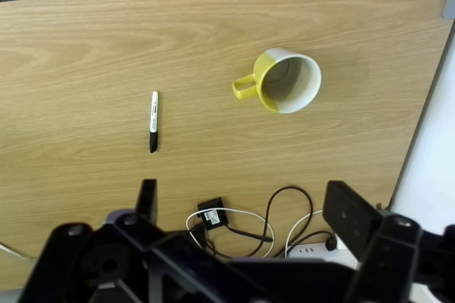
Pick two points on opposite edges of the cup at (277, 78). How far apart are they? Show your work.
Physical span ~ 9.5 cm
Endpoints: (267, 108), (288, 50)
Apparent span = sqrt((288 - 267)**2 + (108 - 50)**2) = 62 px
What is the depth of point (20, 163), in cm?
68.1
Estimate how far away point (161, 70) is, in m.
0.58
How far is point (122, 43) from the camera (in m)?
0.55
